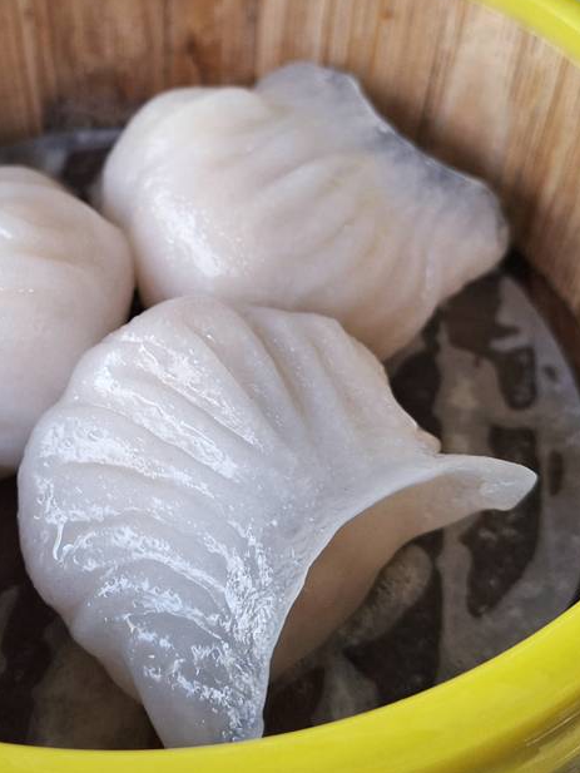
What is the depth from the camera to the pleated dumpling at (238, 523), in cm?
12.0
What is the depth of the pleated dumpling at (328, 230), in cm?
15.3
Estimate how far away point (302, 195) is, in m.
0.14
